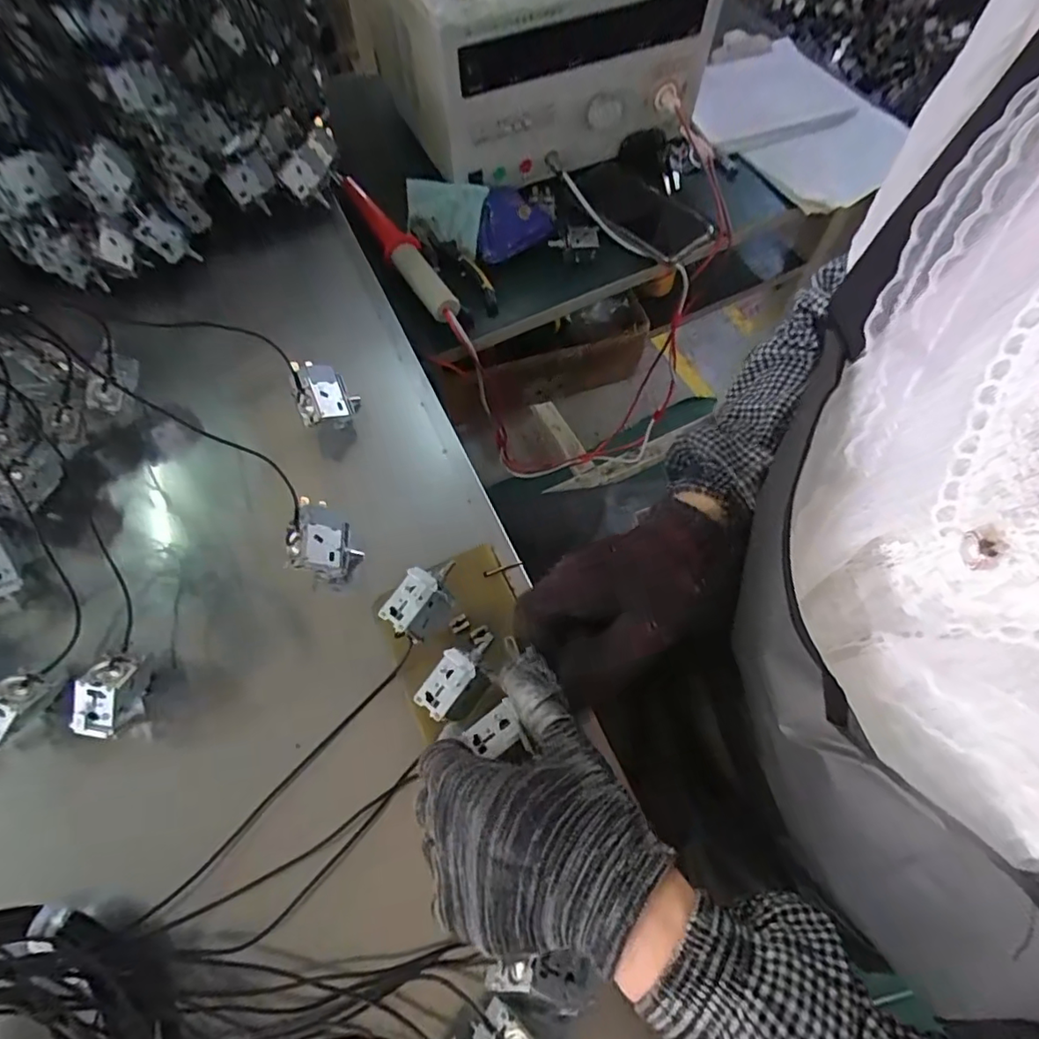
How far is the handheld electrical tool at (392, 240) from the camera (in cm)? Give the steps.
Edges: (345, 176), (455, 316)
Physical size across the line of sight ≈ 19.3 cm
Size in the image = √((455 - 345)² + (316 - 176)²) = 178 px
Focal length ≈ 570 px
Depth = focal length × physical size / size in the image = 570 × 19.3 / 178 = 61.8 cm
